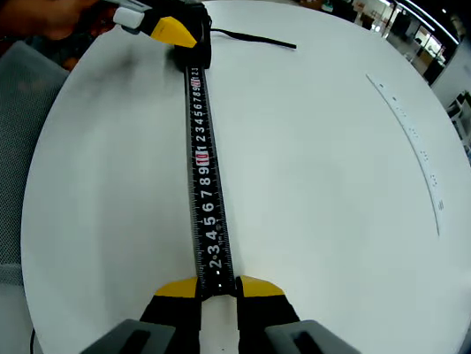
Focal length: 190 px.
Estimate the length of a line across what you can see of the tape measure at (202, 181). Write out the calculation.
Actual span ≈ 2.1 cm
Opposite edges: (190, 183), (219, 180)
Span in pixels = √((219 − 190)² + (183 − 180)²) = 29 px
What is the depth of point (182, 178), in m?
0.151
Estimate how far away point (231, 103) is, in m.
0.177
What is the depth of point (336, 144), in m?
0.160
